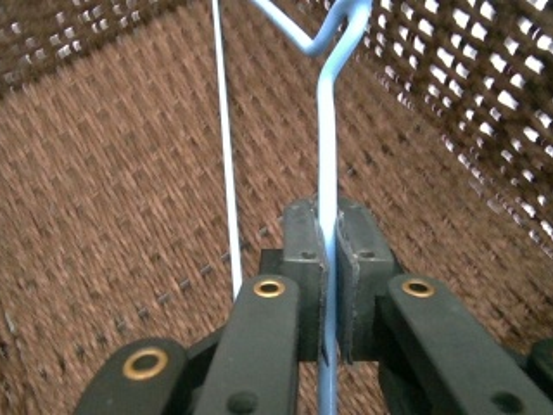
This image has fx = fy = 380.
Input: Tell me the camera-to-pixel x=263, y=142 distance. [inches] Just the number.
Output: 8.8
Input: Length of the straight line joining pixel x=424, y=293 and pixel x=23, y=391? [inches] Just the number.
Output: 8.0
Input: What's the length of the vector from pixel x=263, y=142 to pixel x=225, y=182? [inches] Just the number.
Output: 1.3
